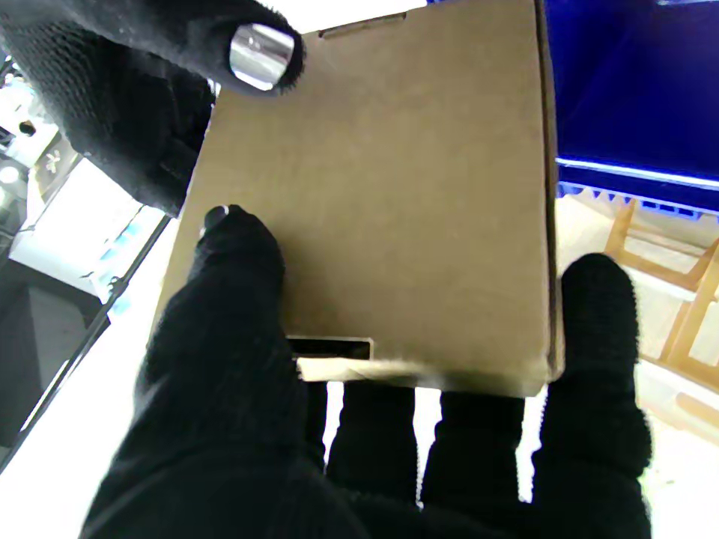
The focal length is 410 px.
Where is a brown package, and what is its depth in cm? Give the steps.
Location: (388, 165)
Opposite edges: (187, 197), (553, 197)
Size in pixels = 553 - 187 = 366 px
True size ≈ 10.3 cm
Distance = focal length · true size / size in pixels = 410 · 10.3 / 366 = 11.5 cm
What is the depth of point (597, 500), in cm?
8.7
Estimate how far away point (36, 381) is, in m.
3.168
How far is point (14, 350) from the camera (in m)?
3.438
